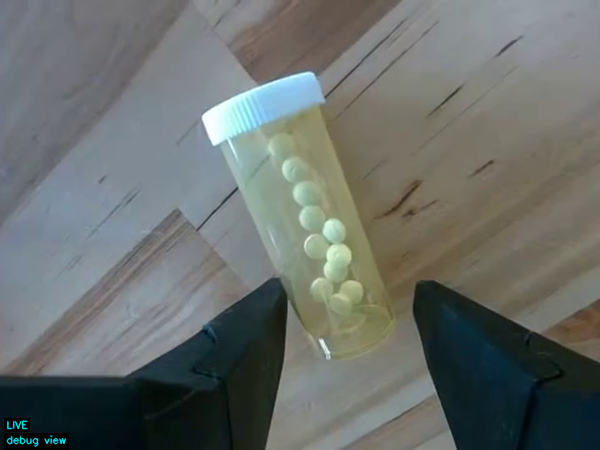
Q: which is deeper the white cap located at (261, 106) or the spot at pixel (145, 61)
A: the spot at pixel (145, 61)
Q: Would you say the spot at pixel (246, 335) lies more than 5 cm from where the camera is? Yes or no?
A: yes
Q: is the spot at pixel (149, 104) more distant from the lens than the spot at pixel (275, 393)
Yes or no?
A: yes
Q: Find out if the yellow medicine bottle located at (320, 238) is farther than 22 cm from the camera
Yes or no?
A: no
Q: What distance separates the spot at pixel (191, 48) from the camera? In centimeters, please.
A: 10.5 cm
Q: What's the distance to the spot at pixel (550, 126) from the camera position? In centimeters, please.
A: 8.9 cm
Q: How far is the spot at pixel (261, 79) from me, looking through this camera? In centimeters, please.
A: 10.2 cm
